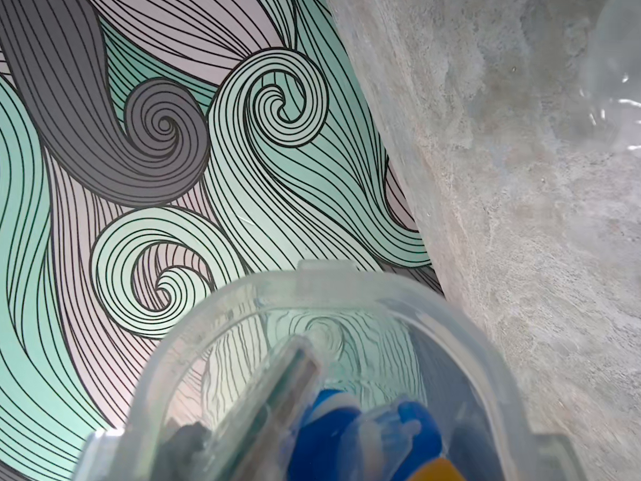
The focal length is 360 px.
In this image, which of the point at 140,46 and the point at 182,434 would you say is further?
the point at 140,46

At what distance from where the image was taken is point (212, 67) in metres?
0.443

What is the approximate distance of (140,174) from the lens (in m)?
0.455

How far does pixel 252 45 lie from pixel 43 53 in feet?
0.780

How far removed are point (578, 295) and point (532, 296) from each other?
0.166 ft

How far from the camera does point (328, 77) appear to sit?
0.462m

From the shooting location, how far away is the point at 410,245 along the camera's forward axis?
20.64 inches

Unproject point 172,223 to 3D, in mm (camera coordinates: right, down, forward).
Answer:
(-193, -21, 472)

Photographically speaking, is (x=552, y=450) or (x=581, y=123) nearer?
(x=552, y=450)

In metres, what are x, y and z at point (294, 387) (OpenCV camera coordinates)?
(-0.005, 0.027, 0.073)

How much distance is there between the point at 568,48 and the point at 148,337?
0.523 m

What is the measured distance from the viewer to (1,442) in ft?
1.608

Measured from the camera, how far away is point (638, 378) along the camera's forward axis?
0.195m

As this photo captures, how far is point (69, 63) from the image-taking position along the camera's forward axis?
0.418 metres

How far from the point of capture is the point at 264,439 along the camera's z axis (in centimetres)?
6.6

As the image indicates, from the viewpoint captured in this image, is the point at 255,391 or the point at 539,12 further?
the point at 539,12

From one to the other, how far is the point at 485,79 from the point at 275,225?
332 millimetres

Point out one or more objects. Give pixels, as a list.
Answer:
- tumbler (327, 366)
